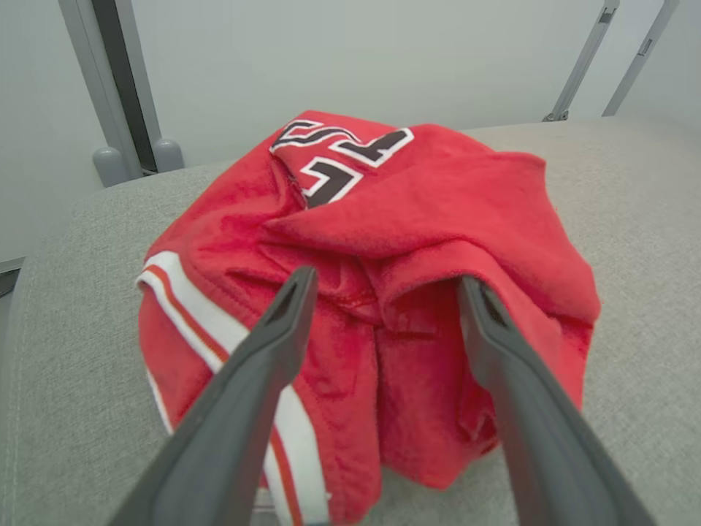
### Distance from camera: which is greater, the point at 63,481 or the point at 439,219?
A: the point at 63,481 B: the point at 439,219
A

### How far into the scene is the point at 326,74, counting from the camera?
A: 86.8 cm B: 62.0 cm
B

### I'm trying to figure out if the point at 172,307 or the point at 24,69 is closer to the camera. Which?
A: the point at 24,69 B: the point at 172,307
B

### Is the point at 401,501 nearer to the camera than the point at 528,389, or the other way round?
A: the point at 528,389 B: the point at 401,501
A

